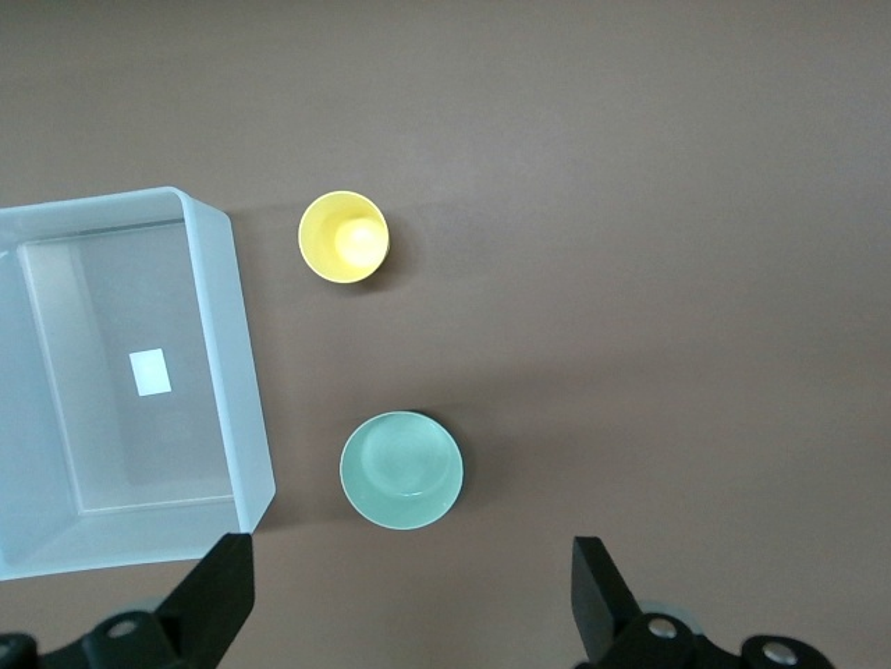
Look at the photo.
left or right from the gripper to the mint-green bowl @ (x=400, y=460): Left.
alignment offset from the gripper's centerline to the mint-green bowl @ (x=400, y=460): 0.043 meters left, 0.101 meters down.
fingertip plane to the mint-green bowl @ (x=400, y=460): 0.402 meters.
